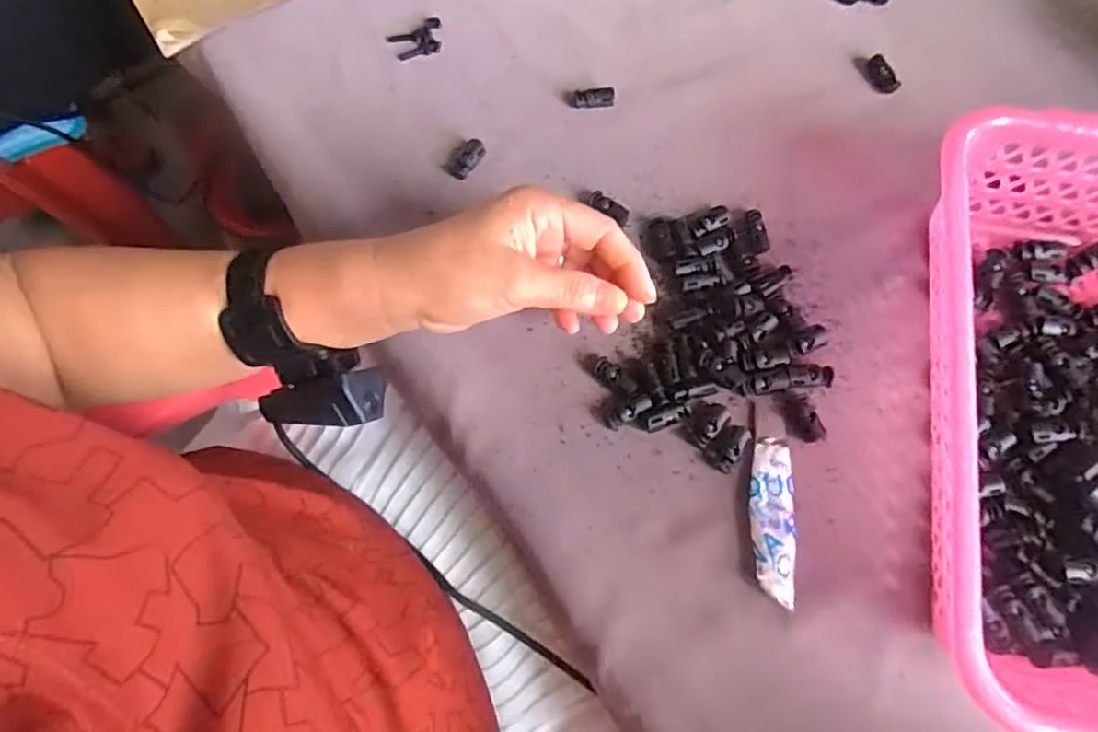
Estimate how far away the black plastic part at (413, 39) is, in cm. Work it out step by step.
Endpoints: (389, 44), (441, 20)
Actual size ≈ 4.0 cm
Size in the image = √((441 − 389)² + (44 − 20)²) = 57 px
Focal length ≈ 650 px
Depth = focal length × actual size ÷ size in the image = 650 × 4.0 ÷ 57 = 45.6 cm
